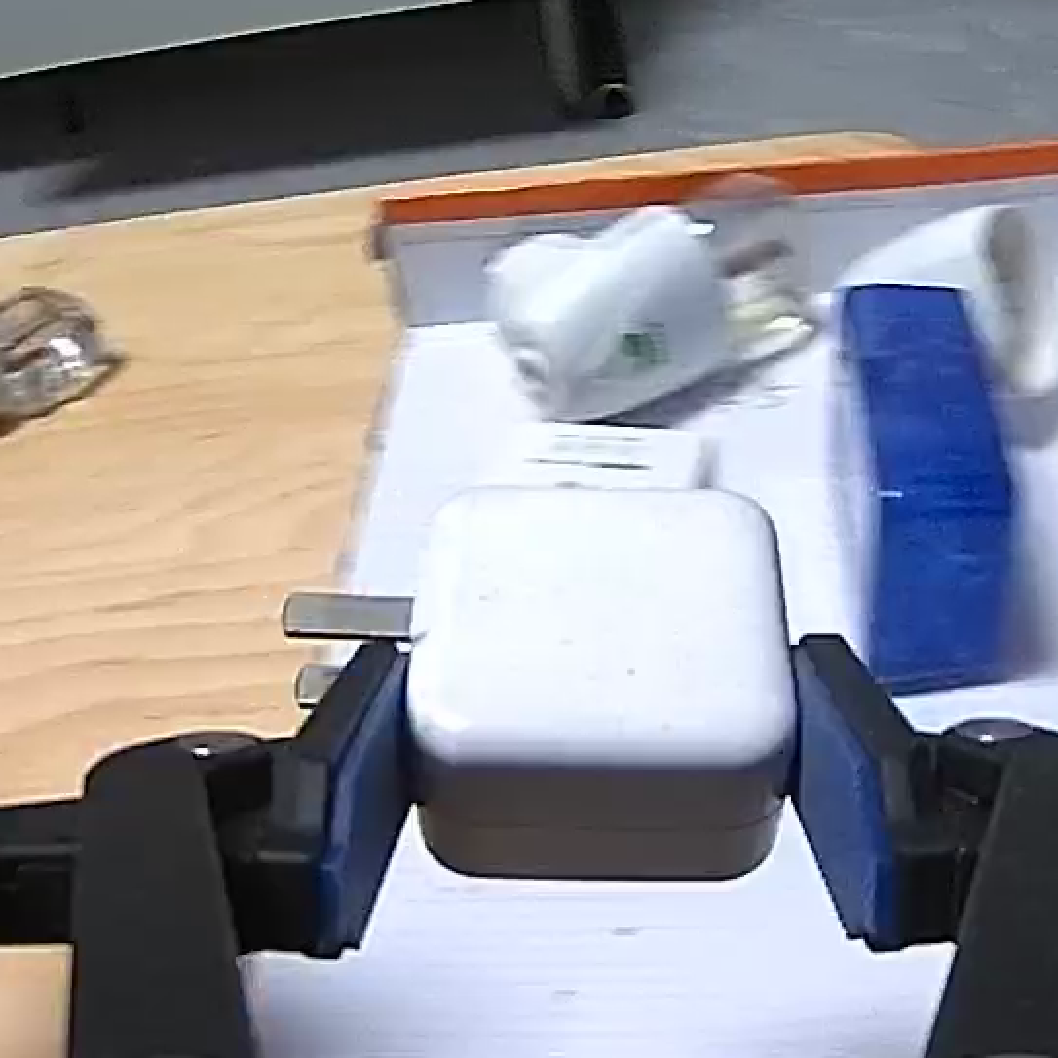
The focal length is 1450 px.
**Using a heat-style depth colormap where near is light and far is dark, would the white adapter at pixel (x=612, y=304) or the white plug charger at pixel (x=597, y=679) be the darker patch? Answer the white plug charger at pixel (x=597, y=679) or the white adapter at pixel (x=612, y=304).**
the white adapter

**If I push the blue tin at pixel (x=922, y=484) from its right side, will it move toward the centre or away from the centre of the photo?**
toward the centre

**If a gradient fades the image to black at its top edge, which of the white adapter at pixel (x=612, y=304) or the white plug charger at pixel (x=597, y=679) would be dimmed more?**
the white adapter

